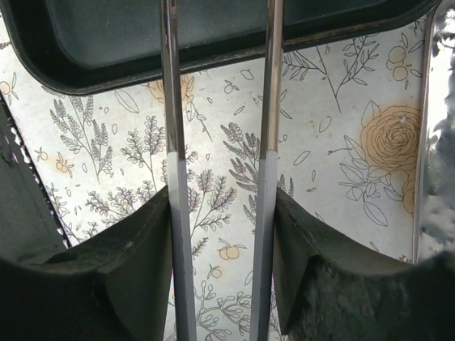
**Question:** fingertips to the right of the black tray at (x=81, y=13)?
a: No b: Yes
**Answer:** b

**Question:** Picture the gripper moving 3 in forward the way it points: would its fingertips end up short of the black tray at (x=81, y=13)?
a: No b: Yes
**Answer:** b

